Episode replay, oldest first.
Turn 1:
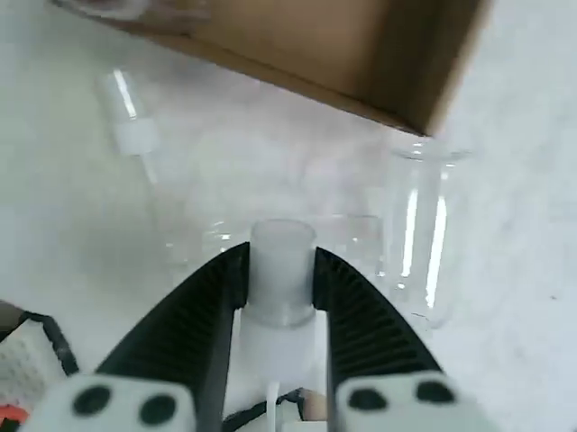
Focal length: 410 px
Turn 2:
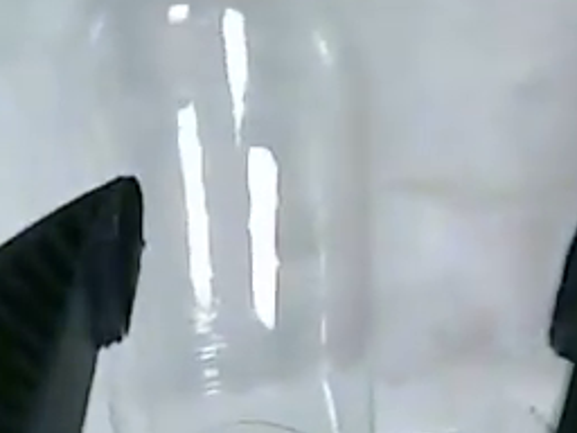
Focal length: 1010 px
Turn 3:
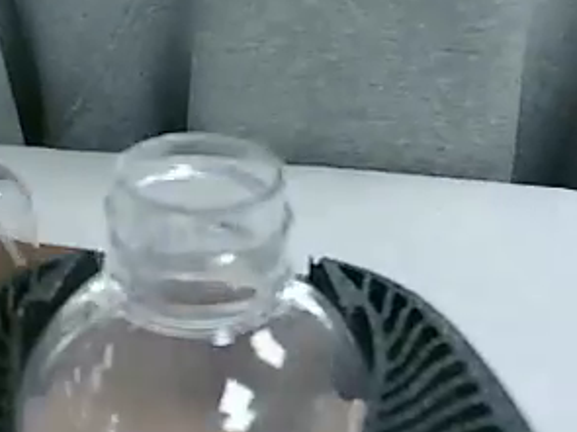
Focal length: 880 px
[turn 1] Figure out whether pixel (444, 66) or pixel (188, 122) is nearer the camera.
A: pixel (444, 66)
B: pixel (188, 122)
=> A: pixel (444, 66)
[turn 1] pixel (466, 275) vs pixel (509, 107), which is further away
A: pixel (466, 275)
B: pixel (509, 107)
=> A: pixel (466, 275)
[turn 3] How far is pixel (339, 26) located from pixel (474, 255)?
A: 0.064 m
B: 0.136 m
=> B: 0.136 m
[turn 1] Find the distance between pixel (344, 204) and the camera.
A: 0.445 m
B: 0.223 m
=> B: 0.223 m
